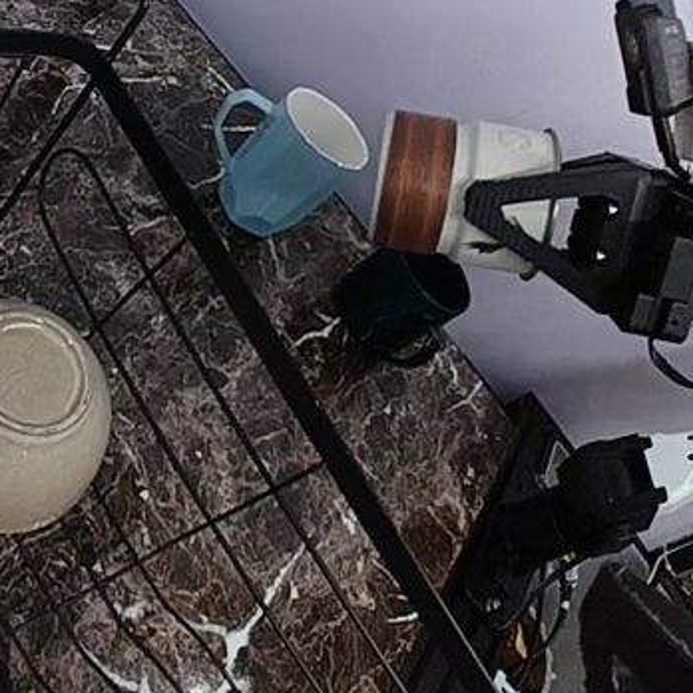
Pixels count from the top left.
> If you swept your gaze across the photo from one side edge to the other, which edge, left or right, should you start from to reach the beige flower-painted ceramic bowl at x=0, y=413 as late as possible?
Right
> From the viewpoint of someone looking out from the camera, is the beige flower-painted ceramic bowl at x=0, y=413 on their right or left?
Left
